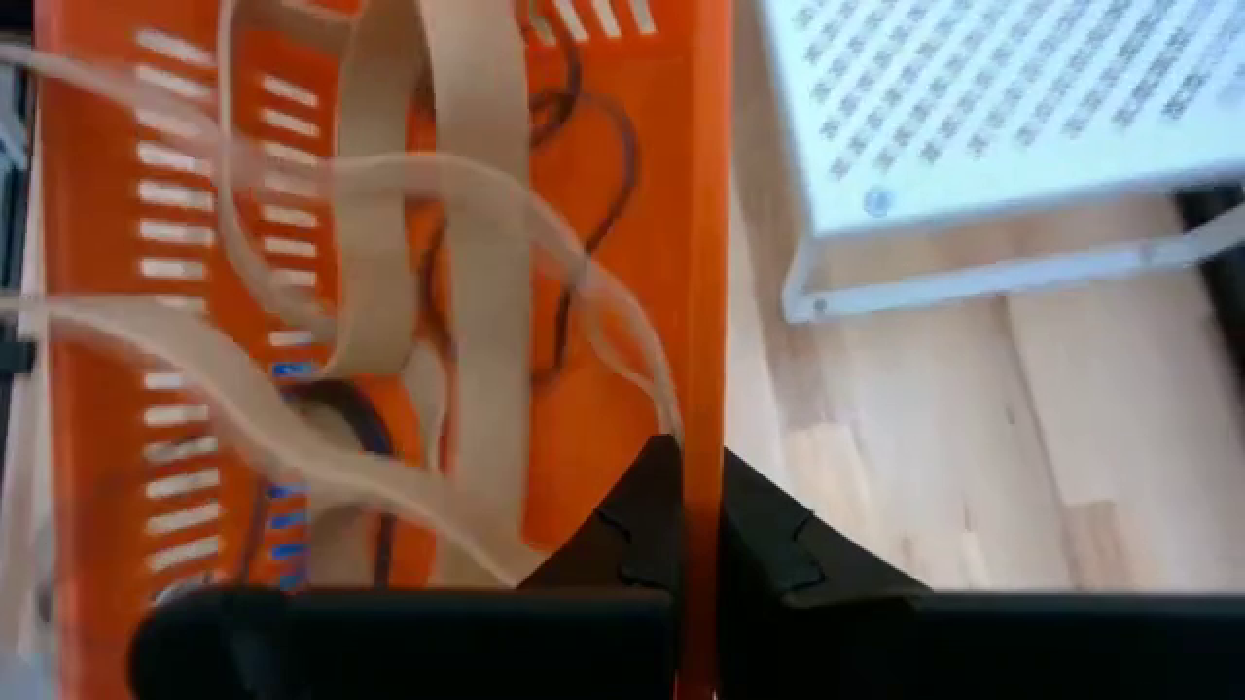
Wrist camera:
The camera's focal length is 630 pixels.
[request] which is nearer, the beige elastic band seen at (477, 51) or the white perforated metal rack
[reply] beige elastic band
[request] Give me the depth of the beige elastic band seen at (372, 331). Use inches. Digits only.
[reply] 6.1
